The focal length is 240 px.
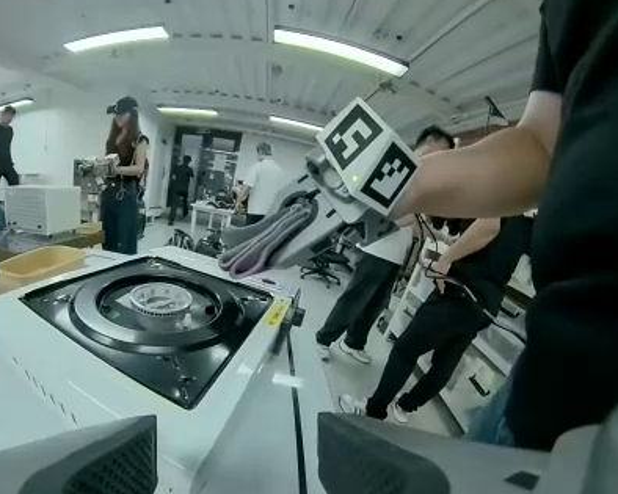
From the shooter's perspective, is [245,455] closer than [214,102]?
Yes

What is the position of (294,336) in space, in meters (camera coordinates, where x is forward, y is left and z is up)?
(0.451, 0.024, -0.175)

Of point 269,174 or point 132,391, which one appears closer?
point 132,391

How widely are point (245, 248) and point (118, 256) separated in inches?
18.25

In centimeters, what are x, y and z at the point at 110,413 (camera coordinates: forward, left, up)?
(8.5, 11.5, -9.7)

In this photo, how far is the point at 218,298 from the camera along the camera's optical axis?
0.862 feet

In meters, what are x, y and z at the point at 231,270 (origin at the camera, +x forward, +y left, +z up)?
(0.254, 0.085, -0.024)

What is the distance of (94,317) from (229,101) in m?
5.231

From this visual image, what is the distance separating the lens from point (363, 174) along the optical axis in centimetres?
21.5

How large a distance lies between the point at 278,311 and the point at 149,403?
0.195 meters

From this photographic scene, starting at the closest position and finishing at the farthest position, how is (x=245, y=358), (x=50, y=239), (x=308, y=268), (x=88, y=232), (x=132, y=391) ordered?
(x=132, y=391) → (x=245, y=358) → (x=50, y=239) → (x=88, y=232) → (x=308, y=268)

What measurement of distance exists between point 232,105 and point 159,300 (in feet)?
16.848

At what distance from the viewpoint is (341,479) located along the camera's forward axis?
0.062 m

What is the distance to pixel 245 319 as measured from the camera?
237 millimetres

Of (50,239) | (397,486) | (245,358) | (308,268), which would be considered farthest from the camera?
(308,268)

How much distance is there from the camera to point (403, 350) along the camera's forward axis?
121.6 centimetres

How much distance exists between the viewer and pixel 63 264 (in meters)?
0.274

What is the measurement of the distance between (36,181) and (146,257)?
5.545m

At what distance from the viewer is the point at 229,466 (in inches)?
6.18

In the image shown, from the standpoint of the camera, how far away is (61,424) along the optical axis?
10.2 cm

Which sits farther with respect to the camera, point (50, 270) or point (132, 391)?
point (50, 270)

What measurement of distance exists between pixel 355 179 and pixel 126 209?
180.2 cm

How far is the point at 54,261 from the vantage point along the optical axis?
0.319 metres
